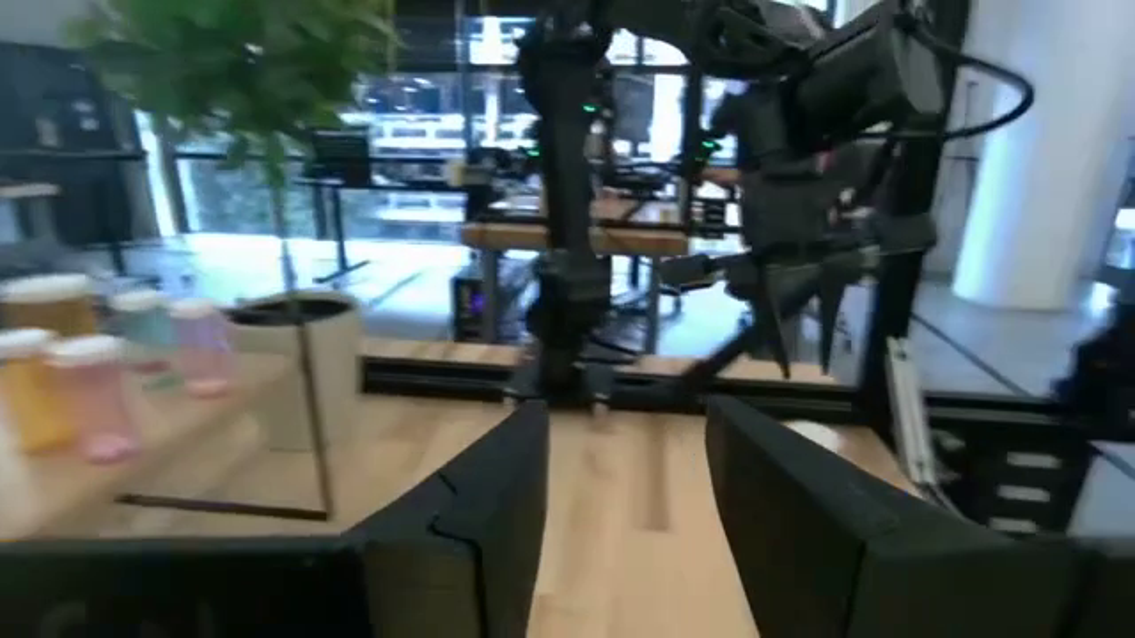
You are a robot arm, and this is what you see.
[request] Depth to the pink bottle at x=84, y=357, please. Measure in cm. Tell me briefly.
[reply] 27.6 cm.
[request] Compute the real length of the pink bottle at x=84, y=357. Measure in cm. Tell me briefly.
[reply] Approximately 6.5 cm.
